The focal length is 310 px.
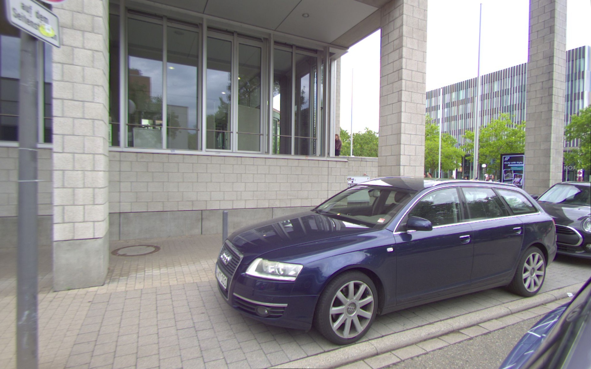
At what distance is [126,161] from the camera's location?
615 centimetres

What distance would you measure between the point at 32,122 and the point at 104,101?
206 centimetres

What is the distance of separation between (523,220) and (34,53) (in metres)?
5.22

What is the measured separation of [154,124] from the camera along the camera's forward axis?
672cm

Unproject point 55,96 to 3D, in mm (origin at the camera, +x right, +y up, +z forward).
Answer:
(-2726, 937, 3529)

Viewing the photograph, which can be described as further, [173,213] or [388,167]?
[173,213]

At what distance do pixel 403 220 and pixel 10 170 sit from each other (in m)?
6.69

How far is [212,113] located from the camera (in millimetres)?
8085

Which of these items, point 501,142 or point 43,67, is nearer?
point 43,67

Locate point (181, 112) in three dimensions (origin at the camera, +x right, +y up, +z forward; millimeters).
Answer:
(-2931, 1741, 8101)

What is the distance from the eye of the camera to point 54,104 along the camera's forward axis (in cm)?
354

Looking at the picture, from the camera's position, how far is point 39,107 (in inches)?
78.8

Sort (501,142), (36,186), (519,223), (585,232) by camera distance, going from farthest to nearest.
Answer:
(501,142)
(585,232)
(519,223)
(36,186)

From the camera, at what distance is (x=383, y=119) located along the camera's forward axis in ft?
20.7

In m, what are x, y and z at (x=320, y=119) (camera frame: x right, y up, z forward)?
(0.82, 1.68, 8.60)

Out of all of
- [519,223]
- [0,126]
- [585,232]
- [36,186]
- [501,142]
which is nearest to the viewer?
[36,186]

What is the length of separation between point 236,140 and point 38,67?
643 cm

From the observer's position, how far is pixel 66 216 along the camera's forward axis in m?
3.60

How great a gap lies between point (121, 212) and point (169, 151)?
1.52 m

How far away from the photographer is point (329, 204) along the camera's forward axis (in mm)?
4407

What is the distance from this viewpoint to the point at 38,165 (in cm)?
200

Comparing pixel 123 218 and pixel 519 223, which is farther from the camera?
pixel 123 218

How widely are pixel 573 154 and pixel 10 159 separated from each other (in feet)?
147
